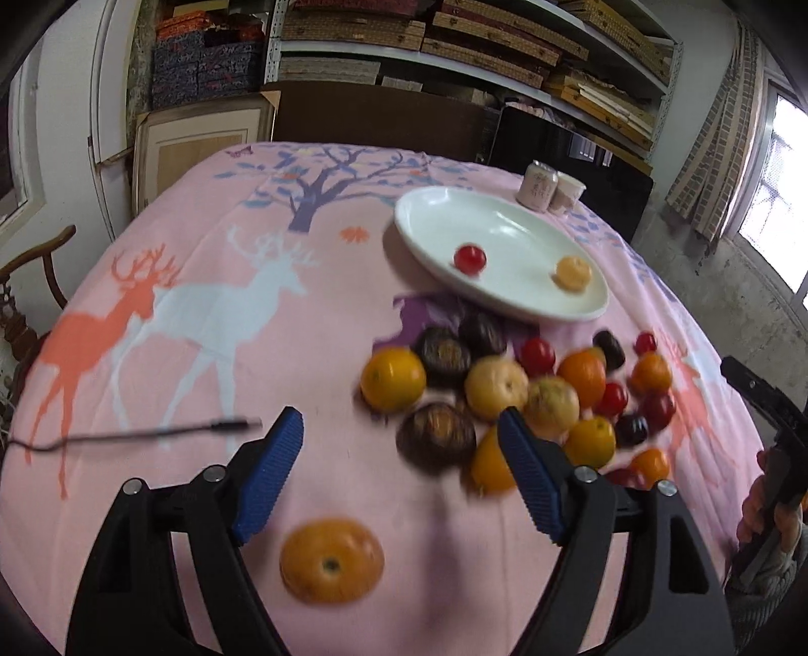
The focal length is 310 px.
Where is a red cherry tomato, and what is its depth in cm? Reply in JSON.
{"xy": [469, 258], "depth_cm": 27.0}
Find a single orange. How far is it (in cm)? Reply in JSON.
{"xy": [331, 560], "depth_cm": 9.6}
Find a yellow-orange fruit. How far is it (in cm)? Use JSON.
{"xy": [573, 272], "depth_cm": 29.9}
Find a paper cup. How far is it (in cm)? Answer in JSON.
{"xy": [568, 194], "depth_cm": 50.2}
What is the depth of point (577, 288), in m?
0.306
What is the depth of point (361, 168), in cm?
48.2
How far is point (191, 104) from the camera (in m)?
0.779
